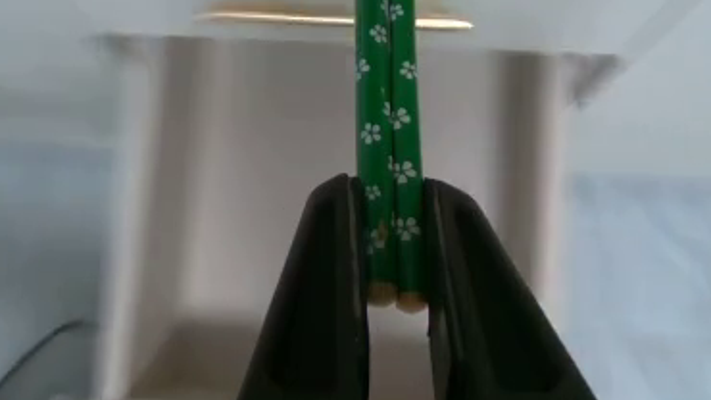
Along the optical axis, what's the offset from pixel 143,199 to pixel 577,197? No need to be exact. approx. 49cm
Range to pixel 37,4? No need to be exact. approx. 43cm
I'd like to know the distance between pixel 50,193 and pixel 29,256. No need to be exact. approx. 11cm
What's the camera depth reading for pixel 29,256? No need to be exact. approx. 103cm
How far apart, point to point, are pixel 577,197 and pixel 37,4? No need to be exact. approx. 82cm
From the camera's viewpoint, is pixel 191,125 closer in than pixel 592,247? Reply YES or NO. YES
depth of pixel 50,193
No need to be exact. approx. 103cm
